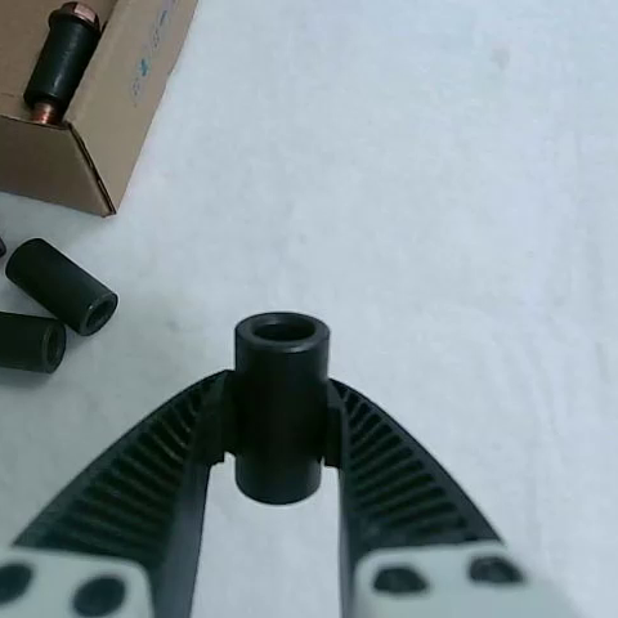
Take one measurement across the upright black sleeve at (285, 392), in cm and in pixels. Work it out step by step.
Real size ≈ 4.3 cm
Edges: (285, 312), (285, 504)
Size in pixels = 504 − 312 = 192 px
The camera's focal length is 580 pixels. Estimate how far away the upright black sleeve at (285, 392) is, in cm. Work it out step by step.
Distance from the camera = focal length × real size ÷ size in pixels = 580 × 4.3 ÷ 192 = 13.0 cm
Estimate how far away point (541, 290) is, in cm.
21.5
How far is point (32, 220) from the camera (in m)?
0.220
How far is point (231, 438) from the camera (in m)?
0.128
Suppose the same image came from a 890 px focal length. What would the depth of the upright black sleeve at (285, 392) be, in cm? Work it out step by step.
Distance from the camera = focal length × real size ÷ size in pixels = 890 × 4.3 ÷ 192 = 19.9 cm
